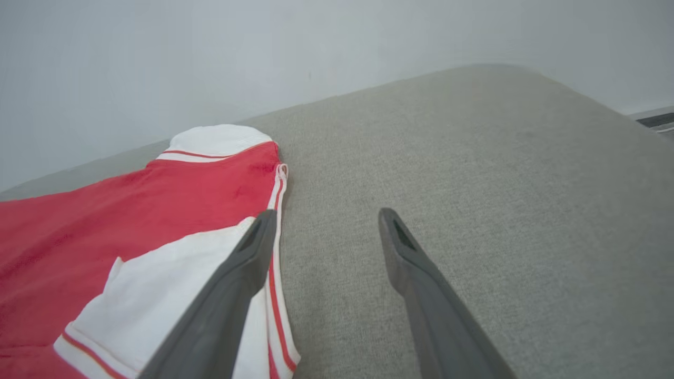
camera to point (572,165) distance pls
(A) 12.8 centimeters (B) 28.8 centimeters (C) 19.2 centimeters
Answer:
C
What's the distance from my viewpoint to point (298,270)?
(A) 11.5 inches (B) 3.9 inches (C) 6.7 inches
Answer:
C
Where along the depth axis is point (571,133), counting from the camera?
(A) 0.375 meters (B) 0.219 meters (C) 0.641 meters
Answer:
B
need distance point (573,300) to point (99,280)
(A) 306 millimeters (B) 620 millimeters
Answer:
A
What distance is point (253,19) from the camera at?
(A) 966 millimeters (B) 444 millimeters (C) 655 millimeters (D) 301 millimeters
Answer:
B
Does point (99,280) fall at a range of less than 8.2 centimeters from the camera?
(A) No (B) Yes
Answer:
A
